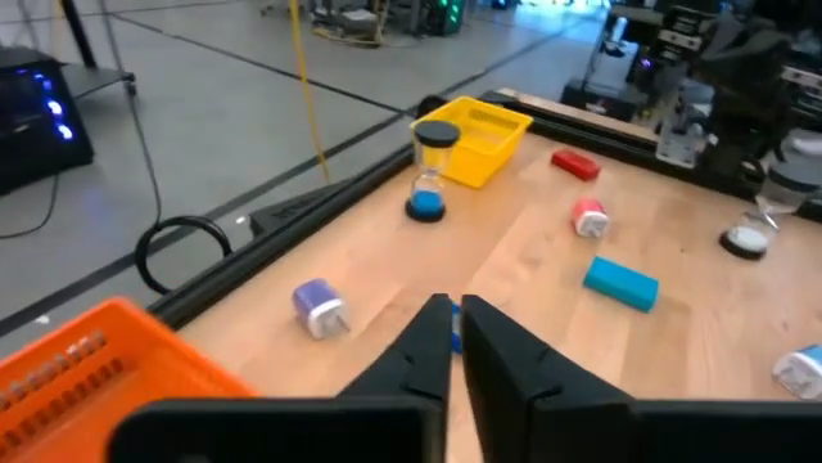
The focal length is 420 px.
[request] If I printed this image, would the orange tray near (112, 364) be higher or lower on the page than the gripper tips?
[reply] lower
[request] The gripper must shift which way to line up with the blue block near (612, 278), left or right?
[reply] right
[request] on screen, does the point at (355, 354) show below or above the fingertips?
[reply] below
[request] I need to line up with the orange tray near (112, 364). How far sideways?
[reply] left by 20.7 cm
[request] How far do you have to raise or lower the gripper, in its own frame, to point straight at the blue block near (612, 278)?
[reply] down by 11.4 cm
